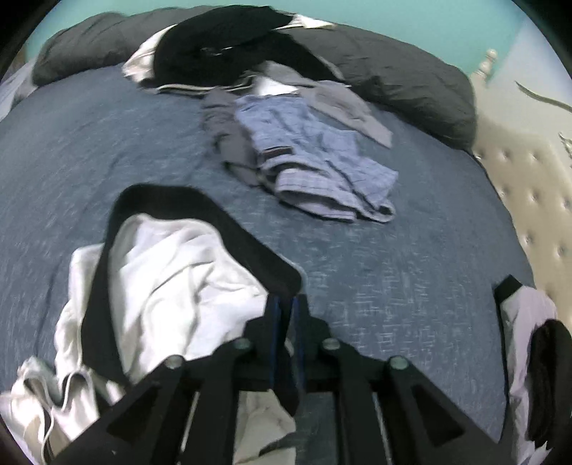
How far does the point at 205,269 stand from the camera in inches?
6.42

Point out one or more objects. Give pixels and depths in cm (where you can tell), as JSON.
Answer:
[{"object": "dark grey duvet", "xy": [411, 82], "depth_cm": 43.7}, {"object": "tufted headboard", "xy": [536, 179]}]

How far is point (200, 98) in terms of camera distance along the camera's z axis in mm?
324

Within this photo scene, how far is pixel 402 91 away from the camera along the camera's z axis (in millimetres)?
457

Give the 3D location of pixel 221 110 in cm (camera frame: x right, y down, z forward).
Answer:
(-9.9, -20.8, 28.8)

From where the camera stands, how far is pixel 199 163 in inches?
9.56

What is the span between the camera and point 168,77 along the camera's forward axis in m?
0.300

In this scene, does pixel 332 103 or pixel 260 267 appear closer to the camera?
pixel 260 267

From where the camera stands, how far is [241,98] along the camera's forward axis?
1.010 feet

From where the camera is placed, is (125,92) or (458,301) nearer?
(458,301)

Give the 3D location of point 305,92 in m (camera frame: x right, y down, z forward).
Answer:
(0.048, -0.356, 0.427)

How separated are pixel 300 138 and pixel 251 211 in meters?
0.106

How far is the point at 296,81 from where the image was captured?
1.409ft

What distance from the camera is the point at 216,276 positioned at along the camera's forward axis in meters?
0.164

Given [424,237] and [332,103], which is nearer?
[424,237]

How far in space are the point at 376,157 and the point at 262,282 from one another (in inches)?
13.25

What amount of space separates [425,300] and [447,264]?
0.099 m

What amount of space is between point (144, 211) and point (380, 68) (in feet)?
2.220
